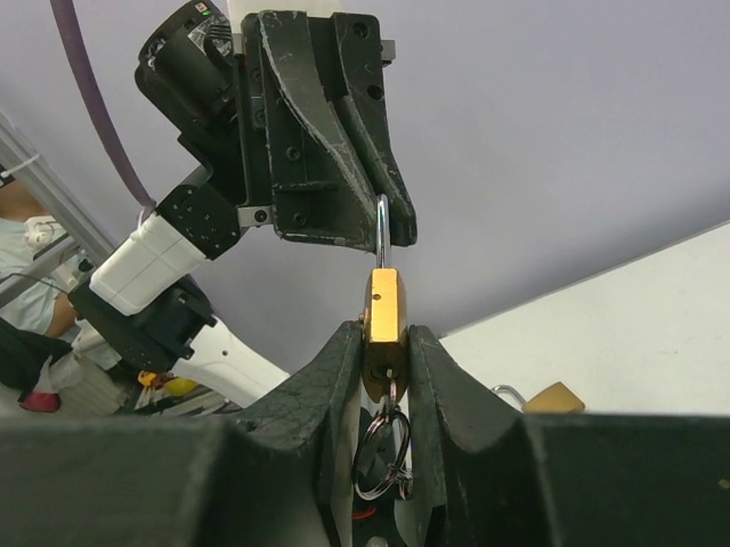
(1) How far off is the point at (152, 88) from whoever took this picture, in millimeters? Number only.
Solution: 298
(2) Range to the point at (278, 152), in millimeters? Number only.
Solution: 225
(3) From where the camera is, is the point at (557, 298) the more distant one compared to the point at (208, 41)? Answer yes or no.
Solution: yes
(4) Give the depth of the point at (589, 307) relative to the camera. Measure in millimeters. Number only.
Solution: 755
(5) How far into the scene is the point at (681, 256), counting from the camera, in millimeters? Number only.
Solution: 745
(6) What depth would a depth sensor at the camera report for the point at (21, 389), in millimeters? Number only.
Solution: 2380
